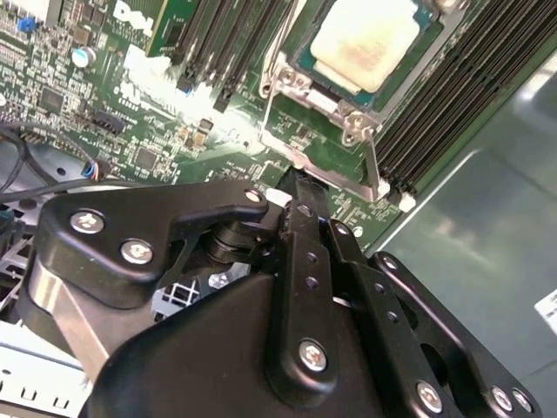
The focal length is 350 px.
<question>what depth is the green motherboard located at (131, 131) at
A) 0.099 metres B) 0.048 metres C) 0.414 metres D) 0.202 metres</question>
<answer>D</answer>
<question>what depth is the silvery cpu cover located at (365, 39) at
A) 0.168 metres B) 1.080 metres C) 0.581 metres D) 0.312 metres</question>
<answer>A</answer>
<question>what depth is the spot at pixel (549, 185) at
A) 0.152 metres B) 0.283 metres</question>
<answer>A</answer>
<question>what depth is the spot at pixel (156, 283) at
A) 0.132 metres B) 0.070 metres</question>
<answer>B</answer>
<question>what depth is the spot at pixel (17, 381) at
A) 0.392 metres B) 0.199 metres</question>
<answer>B</answer>
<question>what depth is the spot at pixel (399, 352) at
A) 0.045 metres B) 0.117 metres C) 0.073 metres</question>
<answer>C</answer>
